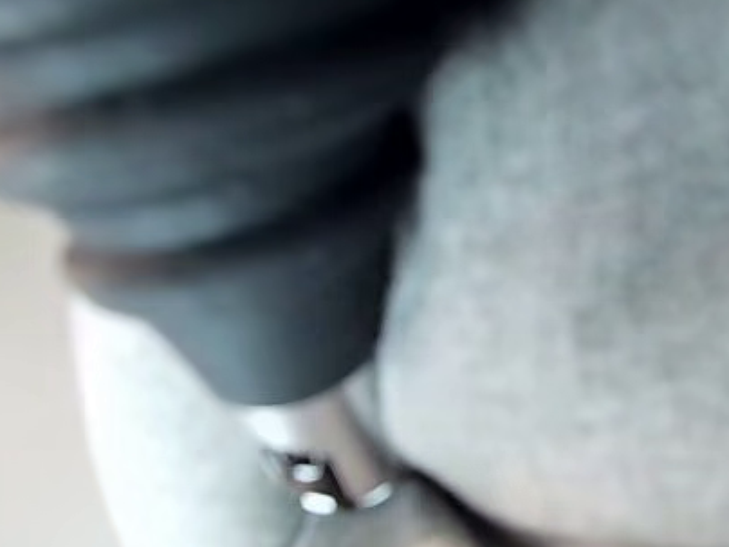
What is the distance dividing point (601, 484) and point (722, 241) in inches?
1.98

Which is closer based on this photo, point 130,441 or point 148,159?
point 148,159

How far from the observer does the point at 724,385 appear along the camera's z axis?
0.081m

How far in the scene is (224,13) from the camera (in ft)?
0.144

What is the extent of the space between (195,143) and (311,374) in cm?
3.0

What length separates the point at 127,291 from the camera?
58mm

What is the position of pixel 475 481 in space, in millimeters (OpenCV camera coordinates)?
(14, 27, 68)

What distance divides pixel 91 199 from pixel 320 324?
25 mm

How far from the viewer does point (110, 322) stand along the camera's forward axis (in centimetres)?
7.3

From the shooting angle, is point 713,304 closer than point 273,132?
No

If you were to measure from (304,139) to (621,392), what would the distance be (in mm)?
68

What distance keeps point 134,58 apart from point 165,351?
0.140ft

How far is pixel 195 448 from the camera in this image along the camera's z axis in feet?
0.250

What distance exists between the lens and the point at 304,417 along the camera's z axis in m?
0.073

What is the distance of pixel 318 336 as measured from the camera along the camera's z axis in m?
0.064

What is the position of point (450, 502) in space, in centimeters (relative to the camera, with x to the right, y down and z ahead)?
(1.1, 3.0, 6.9)

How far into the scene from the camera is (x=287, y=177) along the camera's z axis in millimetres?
53

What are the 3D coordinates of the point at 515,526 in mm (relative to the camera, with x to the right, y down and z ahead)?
(18, 31, 62)

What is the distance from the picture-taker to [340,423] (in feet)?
0.243

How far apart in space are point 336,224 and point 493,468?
0.037 meters
